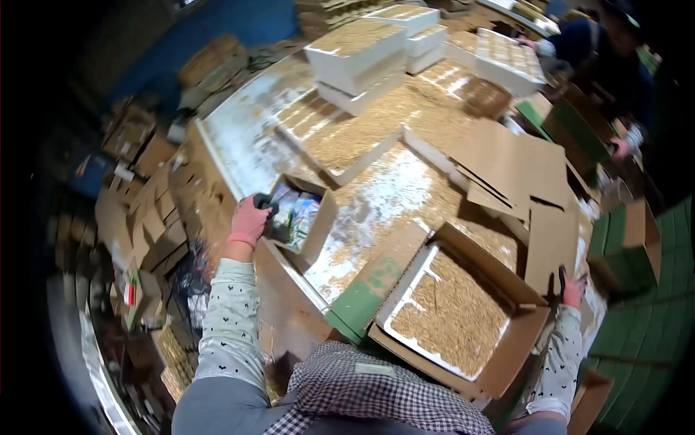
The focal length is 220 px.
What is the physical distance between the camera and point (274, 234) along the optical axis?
553 mm

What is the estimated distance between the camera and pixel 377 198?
616mm

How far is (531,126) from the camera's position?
0.683 metres

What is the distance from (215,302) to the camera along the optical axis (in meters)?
0.279

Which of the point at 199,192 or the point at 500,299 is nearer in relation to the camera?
the point at 500,299

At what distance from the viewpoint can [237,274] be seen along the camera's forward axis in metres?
0.317

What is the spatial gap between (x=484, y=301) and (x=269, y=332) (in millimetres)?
1461

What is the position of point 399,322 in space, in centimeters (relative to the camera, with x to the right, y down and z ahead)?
(4.6, 15.5, 32.5)

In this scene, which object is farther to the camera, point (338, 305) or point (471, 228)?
point (471, 228)

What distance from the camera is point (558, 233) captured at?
0.456 metres

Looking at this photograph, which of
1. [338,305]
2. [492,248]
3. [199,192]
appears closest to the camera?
[338,305]

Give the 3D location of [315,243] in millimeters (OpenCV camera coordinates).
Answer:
(-139, 53, 560)

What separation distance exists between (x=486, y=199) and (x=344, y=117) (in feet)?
1.561

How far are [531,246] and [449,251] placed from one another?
307mm

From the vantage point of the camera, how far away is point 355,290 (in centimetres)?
48.3

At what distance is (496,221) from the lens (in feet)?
1.881

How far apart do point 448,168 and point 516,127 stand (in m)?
0.452

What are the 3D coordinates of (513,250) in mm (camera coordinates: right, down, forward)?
(414, 79, 547)

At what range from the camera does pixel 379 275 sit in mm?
483

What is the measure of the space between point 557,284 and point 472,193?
374mm

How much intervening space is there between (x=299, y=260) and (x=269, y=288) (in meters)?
1.071

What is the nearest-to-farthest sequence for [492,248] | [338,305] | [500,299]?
1. [500,299]
2. [338,305]
3. [492,248]

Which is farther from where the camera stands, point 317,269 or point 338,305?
point 317,269
